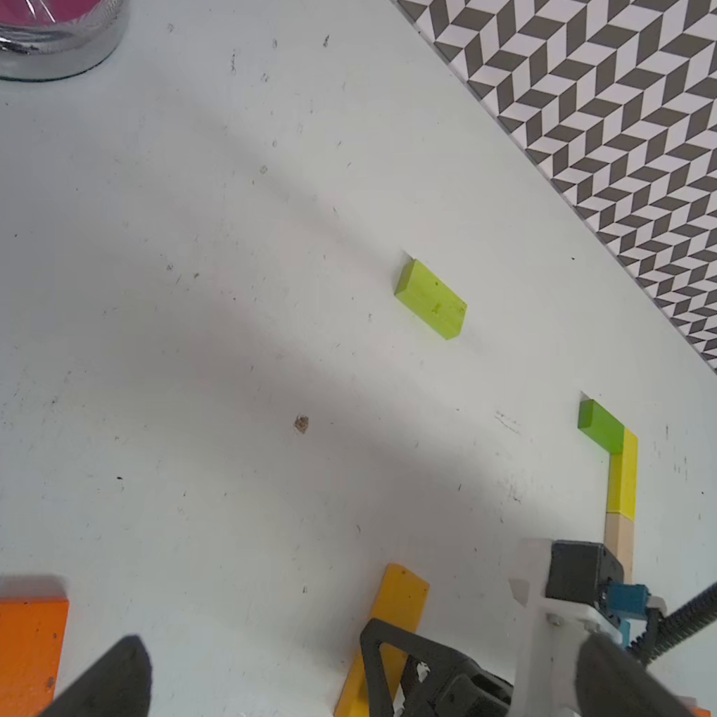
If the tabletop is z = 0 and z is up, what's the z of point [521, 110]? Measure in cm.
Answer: 2.4
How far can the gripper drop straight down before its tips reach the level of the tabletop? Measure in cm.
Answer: 17.6
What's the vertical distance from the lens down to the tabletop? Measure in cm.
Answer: 26.2
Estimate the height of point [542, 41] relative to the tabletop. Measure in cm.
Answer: 7.2
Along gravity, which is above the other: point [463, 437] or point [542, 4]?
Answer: point [542, 4]
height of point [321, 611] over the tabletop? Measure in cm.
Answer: 0.0
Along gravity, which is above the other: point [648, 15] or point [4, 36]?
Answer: point [648, 15]
